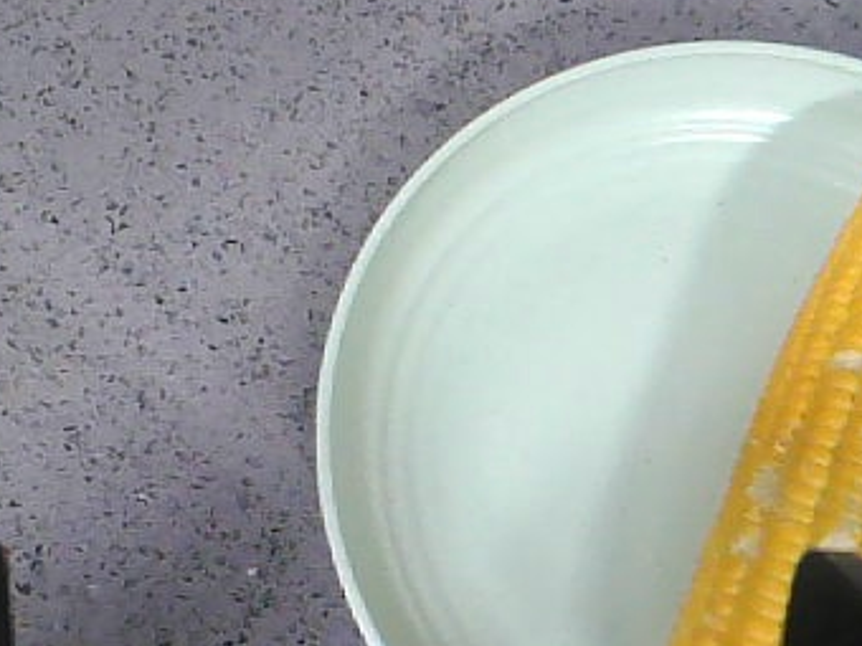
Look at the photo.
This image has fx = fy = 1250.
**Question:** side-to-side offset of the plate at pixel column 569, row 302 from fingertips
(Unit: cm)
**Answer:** right: 4.2 centimeters

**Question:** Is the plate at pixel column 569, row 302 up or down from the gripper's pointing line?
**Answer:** down

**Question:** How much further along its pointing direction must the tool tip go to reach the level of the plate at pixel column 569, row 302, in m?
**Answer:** 0.182 meters

